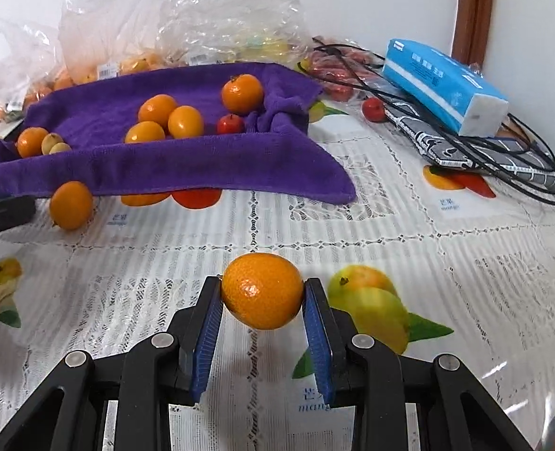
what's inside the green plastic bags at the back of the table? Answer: the plastic bags at the back are clear, not green, and there seem to be orange fruits in them.
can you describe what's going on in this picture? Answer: a black gripper is reaching over a table with a pale, fruit-patterned cover, with a round orange fruit between its fingers. behind it there's a purple cloth with more fruit on it, some clear plastic bags, and a blue and white pack near some black cables.
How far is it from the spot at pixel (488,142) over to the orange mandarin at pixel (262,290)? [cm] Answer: 31.6 cm
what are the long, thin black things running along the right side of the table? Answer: those are cables.
